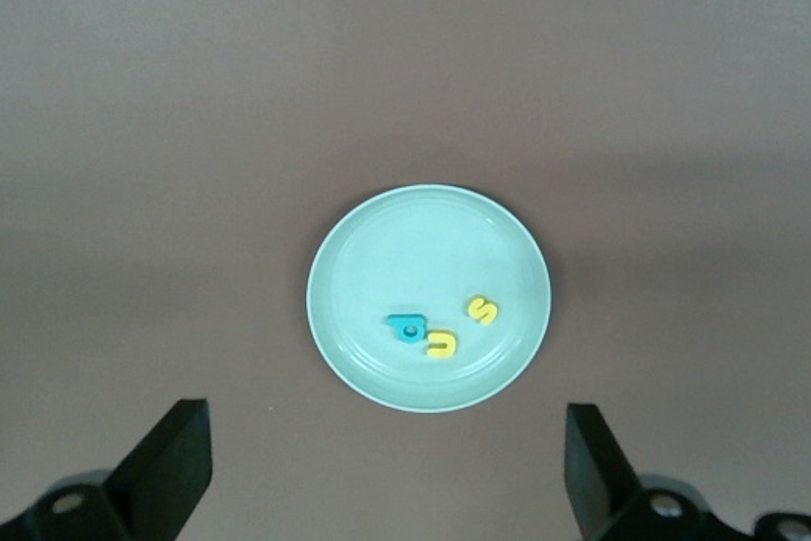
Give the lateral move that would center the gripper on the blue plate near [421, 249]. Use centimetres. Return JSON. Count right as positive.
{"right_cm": 0.4}
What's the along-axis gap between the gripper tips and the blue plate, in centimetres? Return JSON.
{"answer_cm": 33.9}
